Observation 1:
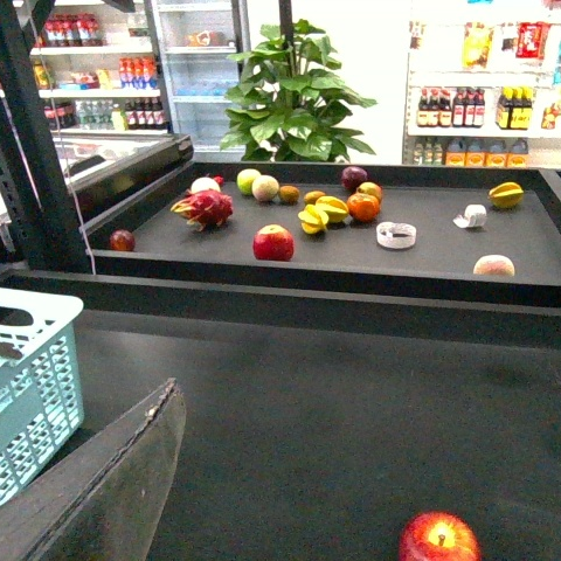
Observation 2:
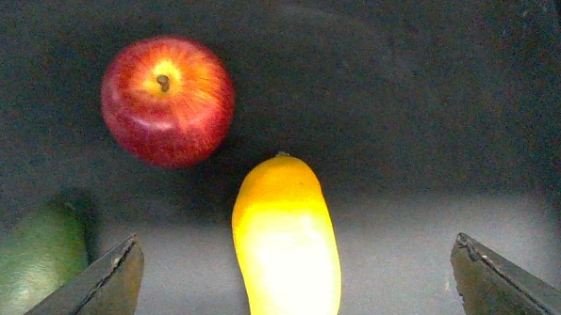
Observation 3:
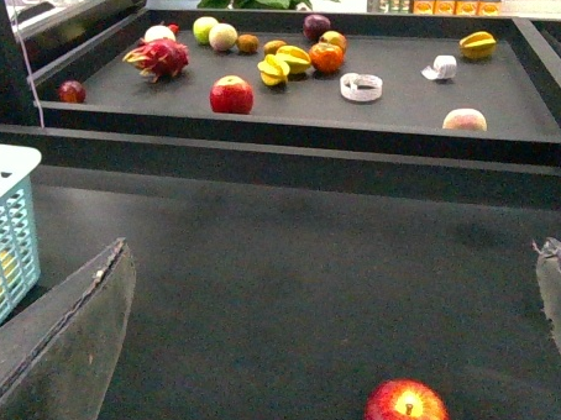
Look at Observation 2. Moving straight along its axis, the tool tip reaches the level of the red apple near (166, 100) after 12.7 centimeters.
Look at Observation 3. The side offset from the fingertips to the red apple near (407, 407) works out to 10.5 centimeters to the right.
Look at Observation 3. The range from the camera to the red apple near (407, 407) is 45.5 centimeters.
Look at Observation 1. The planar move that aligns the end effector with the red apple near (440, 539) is 10.3 centimeters to the right and 37.3 centimeters down.
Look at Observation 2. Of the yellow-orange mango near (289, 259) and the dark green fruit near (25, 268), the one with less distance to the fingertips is the yellow-orange mango.
